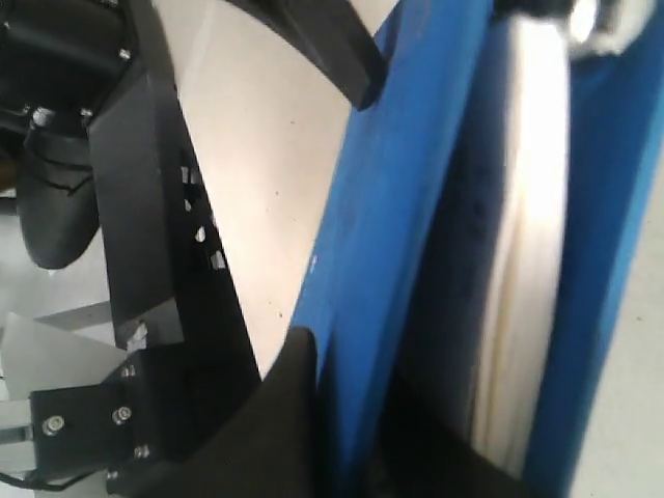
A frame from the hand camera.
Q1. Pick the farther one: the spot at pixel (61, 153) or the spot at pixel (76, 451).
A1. Of the spot at pixel (61, 153) and the spot at pixel (76, 451), the one sitting further away is the spot at pixel (61, 153).

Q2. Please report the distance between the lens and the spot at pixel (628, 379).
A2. The spot at pixel (628, 379) lies at roughly 0.174 metres from the camera.

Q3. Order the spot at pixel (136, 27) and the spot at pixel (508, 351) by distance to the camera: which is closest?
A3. Of the spot at pixel (136, 27) and the spot at pixel (508, 351), the camera is closer to the spot at pixel (508, 351).

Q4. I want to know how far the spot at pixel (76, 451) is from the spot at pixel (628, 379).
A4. distance from the spot at pixel (76, 451) to the spot at pixel (628, 379) is roughly 0.295 metres

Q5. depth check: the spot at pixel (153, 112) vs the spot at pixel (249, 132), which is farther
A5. From the camera's viewpoint, the farther of the spot at pixel (153, 112) and the spot at pixel (249, 132) is the spot at pixel (153, 112).

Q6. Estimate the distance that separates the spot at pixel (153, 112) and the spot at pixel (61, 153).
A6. The spot at pixel (61, 153) lies at a distance from the spot at pixel (153, 112) of about 0.177 metres.

